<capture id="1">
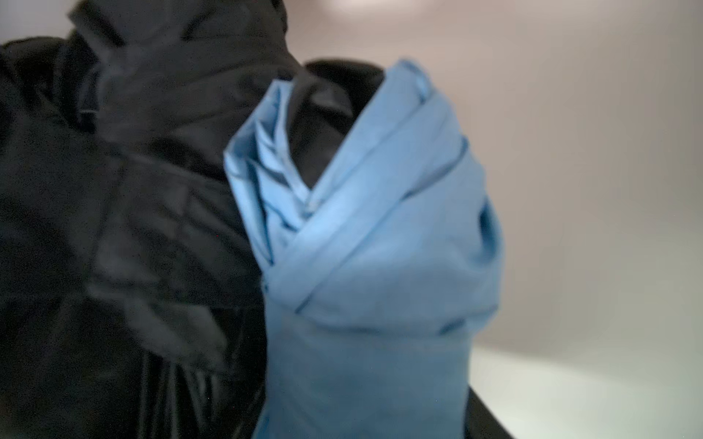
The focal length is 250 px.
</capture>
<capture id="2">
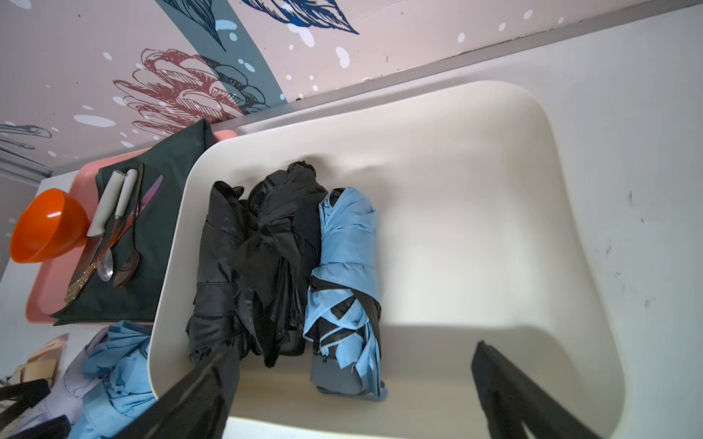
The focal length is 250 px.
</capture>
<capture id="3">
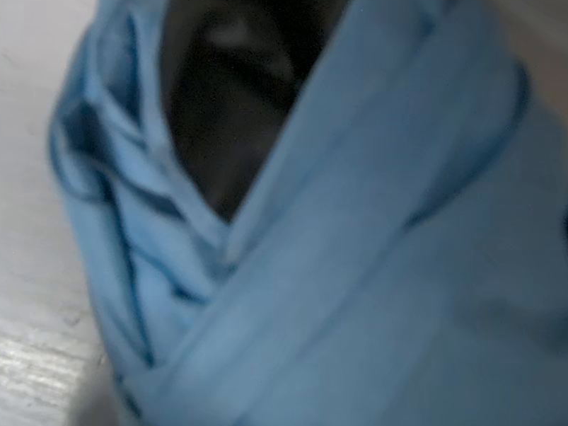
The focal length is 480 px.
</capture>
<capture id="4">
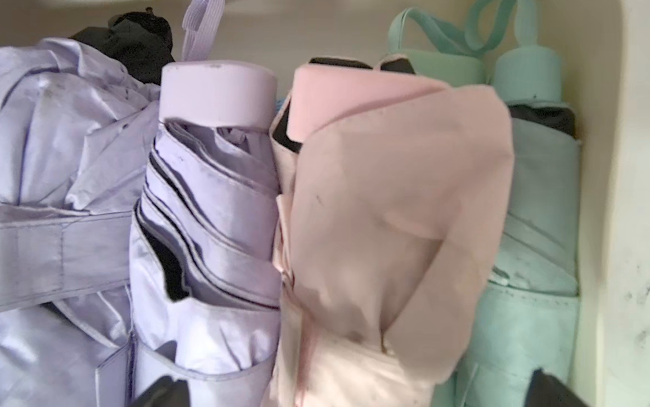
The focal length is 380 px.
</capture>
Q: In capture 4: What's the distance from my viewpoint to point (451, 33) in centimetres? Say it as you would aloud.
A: Eighteen centimetres.
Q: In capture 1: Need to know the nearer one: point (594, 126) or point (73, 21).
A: Point (73, 21).
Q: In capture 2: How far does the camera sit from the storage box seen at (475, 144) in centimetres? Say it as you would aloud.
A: Twenty-seven centimetres.
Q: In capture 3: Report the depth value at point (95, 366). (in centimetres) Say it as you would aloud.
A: Ten centimetres.
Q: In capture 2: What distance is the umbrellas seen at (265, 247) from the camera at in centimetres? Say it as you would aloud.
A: Twenty-three centimetres.
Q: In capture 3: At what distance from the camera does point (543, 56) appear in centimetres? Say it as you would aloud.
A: Nine centimetres.
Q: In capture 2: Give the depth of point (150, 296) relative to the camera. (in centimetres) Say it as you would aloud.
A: Thirty-four centimetres.
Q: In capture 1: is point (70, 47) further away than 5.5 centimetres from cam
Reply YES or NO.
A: YES.
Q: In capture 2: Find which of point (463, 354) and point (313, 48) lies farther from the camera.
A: Point (313, 48).
